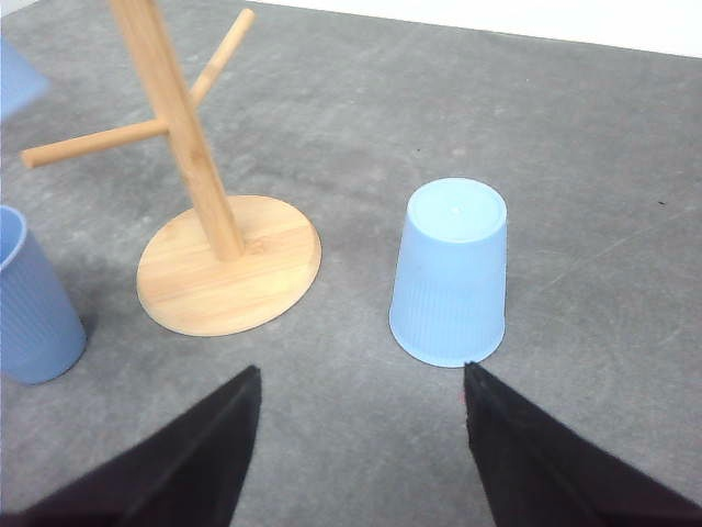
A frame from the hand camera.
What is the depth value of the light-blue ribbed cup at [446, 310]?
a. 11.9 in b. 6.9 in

a

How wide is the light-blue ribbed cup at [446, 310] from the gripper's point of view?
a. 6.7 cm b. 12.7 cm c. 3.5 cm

a

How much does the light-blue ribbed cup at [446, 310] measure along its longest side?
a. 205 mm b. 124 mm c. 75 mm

b

